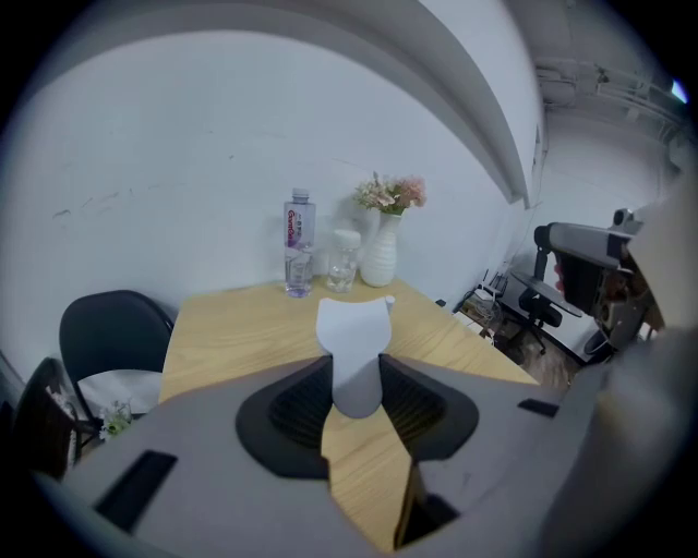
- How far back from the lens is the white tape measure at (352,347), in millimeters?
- 115mm
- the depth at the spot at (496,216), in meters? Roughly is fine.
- 1.12m
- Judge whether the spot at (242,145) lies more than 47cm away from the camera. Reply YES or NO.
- NO
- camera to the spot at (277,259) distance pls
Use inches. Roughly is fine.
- 15in
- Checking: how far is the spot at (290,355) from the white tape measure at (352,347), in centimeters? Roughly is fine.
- 17cm
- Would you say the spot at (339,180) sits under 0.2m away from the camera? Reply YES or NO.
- NO
